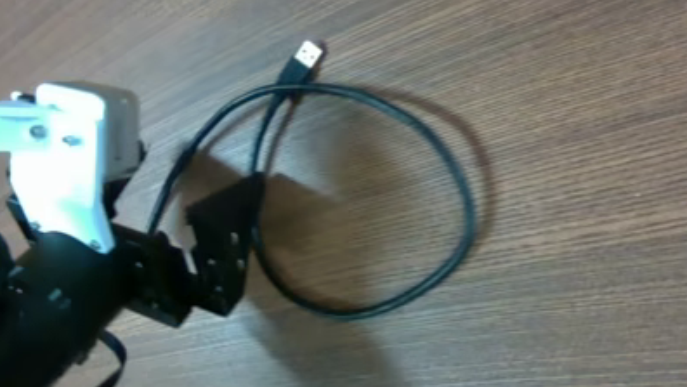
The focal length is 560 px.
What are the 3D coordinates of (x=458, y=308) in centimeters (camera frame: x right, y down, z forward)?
(6.0, 6.0, 29.1)

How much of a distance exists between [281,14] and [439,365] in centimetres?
23.4

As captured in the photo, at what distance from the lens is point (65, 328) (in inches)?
10.12

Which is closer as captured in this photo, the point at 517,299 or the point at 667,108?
the point at 667,108

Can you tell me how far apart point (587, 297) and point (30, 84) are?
48.2cm

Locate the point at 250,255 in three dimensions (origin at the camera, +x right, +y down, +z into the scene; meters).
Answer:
(-0.060, 0.041, 0.361)

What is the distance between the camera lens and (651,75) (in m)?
0.255

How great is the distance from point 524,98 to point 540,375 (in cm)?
13.7

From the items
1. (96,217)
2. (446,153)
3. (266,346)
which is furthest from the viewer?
(266,346)

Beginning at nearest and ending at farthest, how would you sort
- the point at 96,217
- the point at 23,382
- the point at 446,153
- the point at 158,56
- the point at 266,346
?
the point at 23,382 → the point at 96,217 → the point at 446,153 → the point at 266,346 → the point at 158,56

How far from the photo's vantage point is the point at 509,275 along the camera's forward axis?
0.916 feet

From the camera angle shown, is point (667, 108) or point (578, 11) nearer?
point (667, 108)

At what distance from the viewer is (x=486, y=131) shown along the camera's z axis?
291 mm

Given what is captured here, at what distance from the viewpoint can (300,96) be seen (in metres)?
0.351

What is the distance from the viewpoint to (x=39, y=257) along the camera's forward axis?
0.265 meters

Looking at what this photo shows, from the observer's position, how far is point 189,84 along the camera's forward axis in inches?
15.78

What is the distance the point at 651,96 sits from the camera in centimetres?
25.4

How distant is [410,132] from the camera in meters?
0.312

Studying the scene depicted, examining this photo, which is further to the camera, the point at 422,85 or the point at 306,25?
the point at 306,25

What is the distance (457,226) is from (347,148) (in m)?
0.081

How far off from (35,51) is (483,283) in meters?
0.439

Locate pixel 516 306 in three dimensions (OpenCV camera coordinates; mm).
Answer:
(86, 56, 276)

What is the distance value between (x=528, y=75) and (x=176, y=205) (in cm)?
25.0
